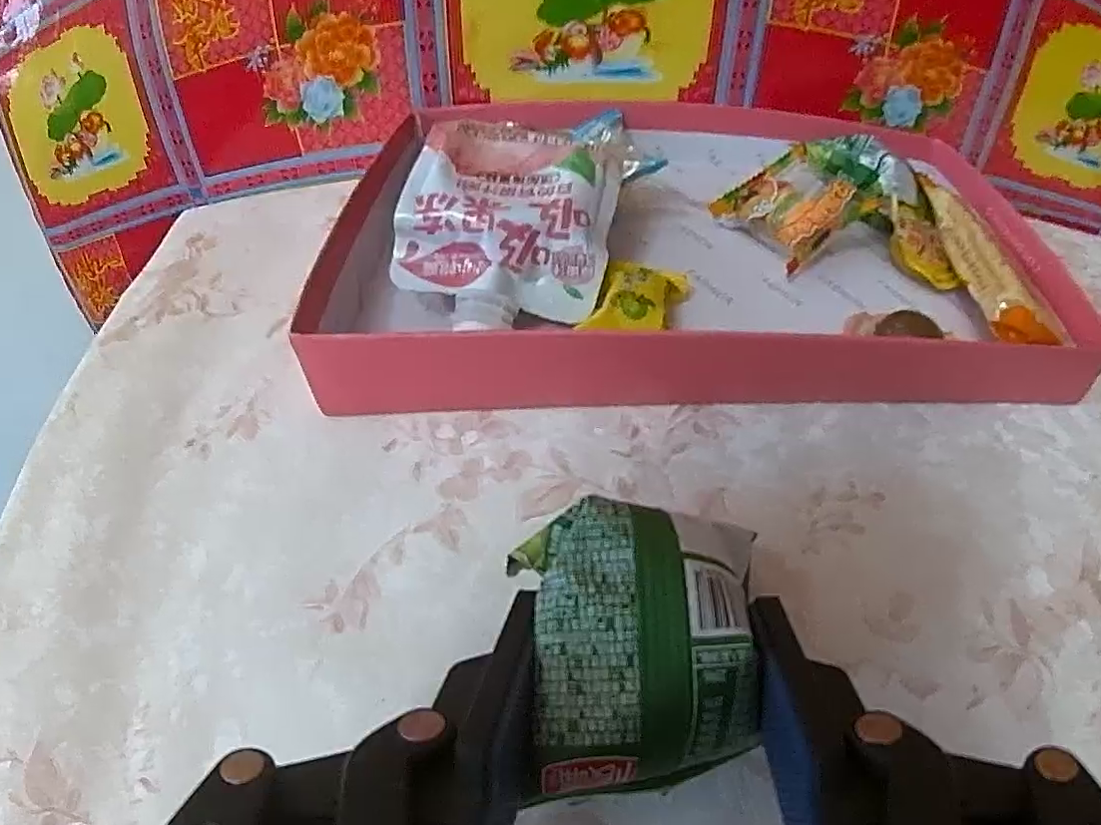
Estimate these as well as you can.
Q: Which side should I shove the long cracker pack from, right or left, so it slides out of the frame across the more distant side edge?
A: Right.
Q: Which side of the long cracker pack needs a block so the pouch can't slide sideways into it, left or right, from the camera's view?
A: Left.
